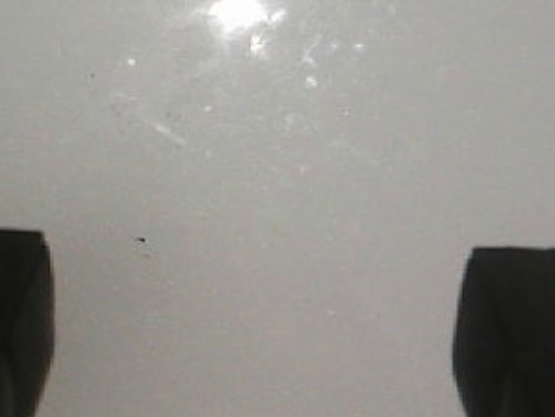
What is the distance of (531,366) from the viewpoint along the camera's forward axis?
0.299ft

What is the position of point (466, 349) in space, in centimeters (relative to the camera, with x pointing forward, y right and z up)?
(11.1, 2.2, -1.6)

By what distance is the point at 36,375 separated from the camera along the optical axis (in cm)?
10.9

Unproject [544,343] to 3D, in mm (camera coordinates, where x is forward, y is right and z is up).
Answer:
(95, 27, -13)

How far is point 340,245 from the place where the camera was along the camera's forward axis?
0.331 meters

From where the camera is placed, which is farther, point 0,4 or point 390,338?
point 0,4

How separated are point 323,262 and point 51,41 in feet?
0.463

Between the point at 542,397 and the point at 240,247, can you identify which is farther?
the point at 240,247

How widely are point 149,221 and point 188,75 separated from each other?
0.060m

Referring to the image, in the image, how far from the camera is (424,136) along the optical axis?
0.341 meters

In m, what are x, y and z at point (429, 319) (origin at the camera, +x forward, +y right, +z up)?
(0.322, 0.052, -0.038)

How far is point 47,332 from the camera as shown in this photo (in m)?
0.113

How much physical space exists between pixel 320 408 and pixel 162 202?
9.2 cm

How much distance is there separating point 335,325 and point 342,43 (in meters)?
0.109

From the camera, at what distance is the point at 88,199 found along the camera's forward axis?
340 mm

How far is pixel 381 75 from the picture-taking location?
0.349m

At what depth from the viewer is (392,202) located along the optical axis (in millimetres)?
334

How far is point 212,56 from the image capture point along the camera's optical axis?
355 millimetres

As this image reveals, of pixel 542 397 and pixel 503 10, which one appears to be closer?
pixel 542 397

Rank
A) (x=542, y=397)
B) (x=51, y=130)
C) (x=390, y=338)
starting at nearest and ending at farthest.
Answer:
1. (x=542, y=397)
2. (x=390, y=338)
3. (x=51, y=130)

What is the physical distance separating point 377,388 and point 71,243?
0.120 m

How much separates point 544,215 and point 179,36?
155 mm

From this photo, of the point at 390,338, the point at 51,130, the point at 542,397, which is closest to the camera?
the point at 542,397
